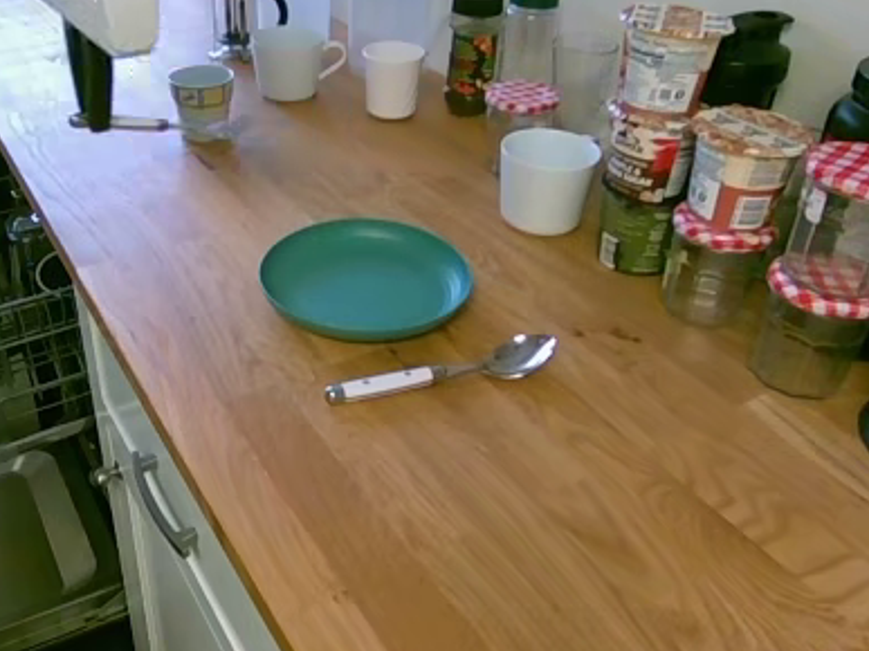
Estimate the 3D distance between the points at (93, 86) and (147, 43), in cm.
10.2
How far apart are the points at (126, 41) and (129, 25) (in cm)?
1.2
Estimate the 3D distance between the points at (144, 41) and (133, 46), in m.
0.009
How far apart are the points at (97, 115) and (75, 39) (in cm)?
6.8
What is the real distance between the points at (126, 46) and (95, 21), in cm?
3.7
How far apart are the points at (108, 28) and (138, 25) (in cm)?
2.2
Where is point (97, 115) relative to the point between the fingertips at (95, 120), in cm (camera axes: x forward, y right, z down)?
-1.6, 0.6, -0.1
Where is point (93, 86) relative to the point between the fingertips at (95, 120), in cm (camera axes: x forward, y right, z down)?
-3.8, 0.7, -2.2
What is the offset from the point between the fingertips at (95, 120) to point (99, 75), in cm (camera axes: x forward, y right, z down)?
-4.1, 1.4, -3.1
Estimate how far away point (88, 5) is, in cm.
68.1
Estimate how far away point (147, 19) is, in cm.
66.5
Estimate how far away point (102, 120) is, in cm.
78.3
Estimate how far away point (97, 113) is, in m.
0.776
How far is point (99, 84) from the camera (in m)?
0.758
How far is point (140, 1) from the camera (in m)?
0.656
